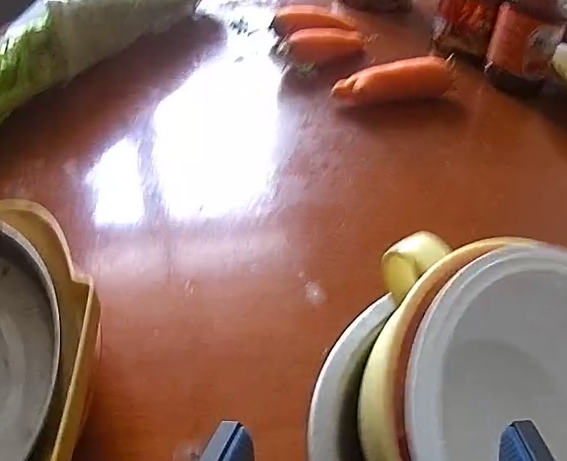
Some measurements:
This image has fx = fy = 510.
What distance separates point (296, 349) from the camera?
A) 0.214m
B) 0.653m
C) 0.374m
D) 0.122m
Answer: A) 0.214m
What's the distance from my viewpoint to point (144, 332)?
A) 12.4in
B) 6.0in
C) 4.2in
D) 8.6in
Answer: D) 8.6in
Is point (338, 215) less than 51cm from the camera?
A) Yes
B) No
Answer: A) Yes
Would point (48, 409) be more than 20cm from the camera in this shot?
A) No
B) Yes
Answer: A) No
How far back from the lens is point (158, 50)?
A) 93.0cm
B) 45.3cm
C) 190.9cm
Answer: B) 45.3cm
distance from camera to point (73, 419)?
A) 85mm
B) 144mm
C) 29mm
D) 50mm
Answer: B) 144mm
